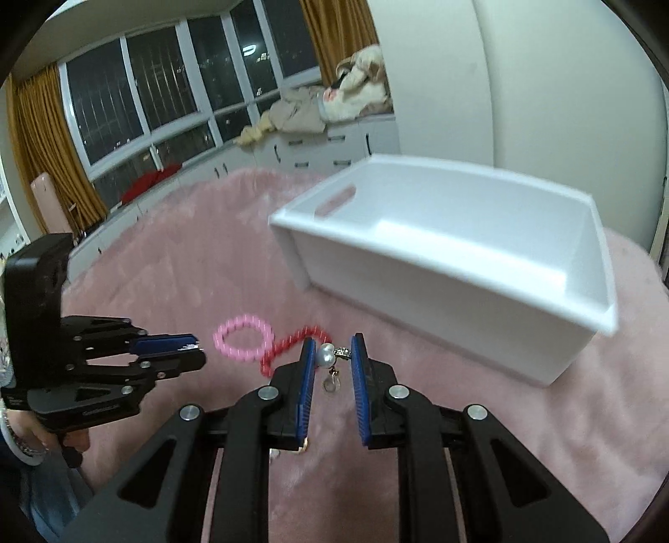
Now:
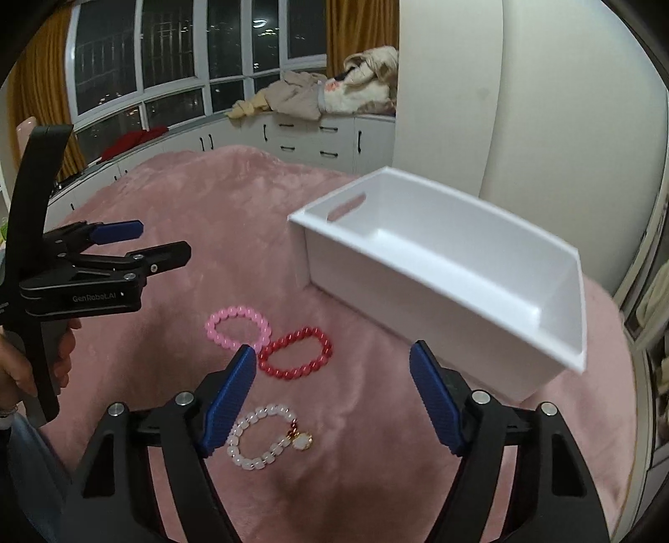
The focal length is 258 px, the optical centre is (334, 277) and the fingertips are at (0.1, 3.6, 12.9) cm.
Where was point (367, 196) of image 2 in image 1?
[357, 188]
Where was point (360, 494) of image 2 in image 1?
[356, 500]
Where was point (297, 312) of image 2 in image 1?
[298, 314]
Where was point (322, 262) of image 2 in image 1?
[317, 261]
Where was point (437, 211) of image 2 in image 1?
[431, 187]
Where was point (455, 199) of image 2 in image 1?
[449, 171]
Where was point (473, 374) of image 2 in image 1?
[490, 358]
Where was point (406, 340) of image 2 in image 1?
[411, 329]
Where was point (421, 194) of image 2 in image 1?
[410, 173]
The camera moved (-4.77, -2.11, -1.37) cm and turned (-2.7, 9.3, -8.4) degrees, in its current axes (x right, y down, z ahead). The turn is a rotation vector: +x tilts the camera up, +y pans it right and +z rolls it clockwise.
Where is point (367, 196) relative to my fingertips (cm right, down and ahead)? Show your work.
Match in image 1: (357, 188)
Lens distortion: small
Without the rotation = (357, 188) rotated by (2.7, -9.3, 8.4) degrees = (329, 176)
Parallax in x = 329 - 367 = -38 px
Pixels from centre = 329 - 334 = -5 px
Depth = (focal length · move right - pixels from centre · move ahead) / parallax = (258 · (-4.77) - (-5) · (-1.37)) / (-38) = (-1230.66 - 6.85) / (-38) = -1237.51 / (-38) = 32.6 cm
Right of the camera ≈ 4.4 cm
Down from the camera ≈ -10.6 cm
Offset = (right, down, depth) - fingertips = (4.4, -10.6, 32.6) - (0.1, 3.6, 12.9) = (4.3, -14.2, 19.7) cm
Would the fingertips close on that exact spot? no
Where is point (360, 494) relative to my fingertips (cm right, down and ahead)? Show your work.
Match in image 1: (356, 500)
Lens distortion: too large to triangulate
Depth ≈ 14.6 cm
Right of the camera ≈ 2.0 cm
Down from the camera ≈ 16.9 cm
Offset = (right, down, depth) - fingertips = (2.0, 16.9, 14.6) - (0.1, 3.6, 12.9) = (1.9, 13.3, 1.7) cm
Would the fingertips close on that exact spot? no
